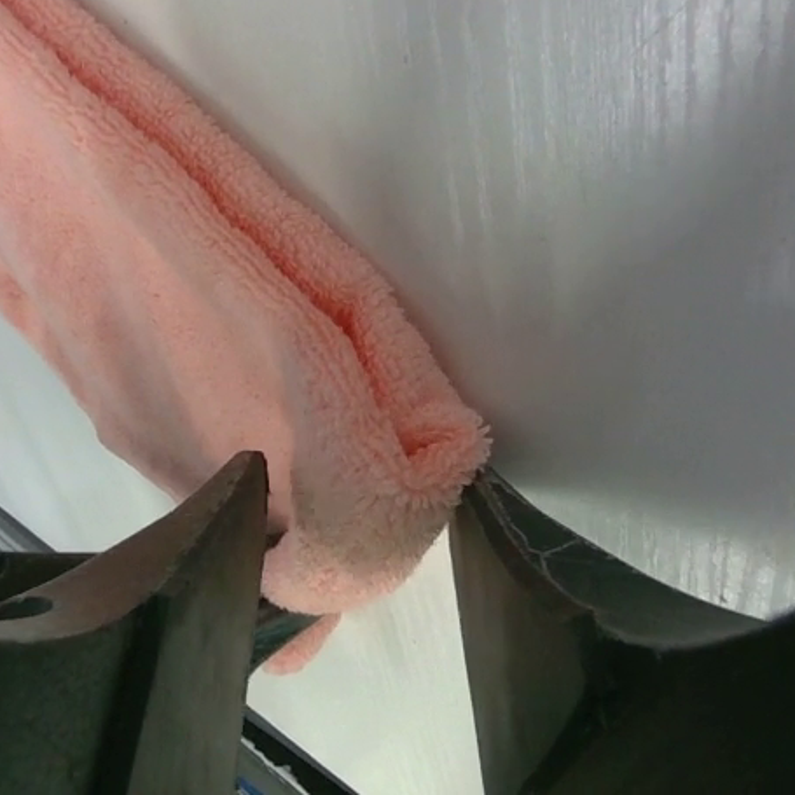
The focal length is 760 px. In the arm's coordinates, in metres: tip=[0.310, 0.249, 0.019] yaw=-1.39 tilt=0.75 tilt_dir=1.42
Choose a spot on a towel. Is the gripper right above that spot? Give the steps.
Towel: pixel (151, 271)
Where the gripper would land: (355, 463)
Error right in the image ~ -0.057 m
Error up in the image ~ 0.023 m
Image right, in the arm's axes = (cos(yaw), sin(yaw)) = (cos(-1.39), sin(-1.39)) = (0.180, -0.984)
Image up, in the arm's axes = (-sin(yaw), cos(yaw)) = (0.984, 0.180)
Move = error right * image right + error up * image up = -0.057 * (0.180, -0.984) + 0.023 * (0.984, 0.180) = (0.012, 0.060) m
Target = tip + move = (0.310, 0.249) + (0.012, 0.060) = (0.322, 0.309) m
Length of the move = sqrt(0.012**2 + 0.060**2) = 0.061 m
Lined up (within 0.02 m)? 0.061 >= 0.02, so no
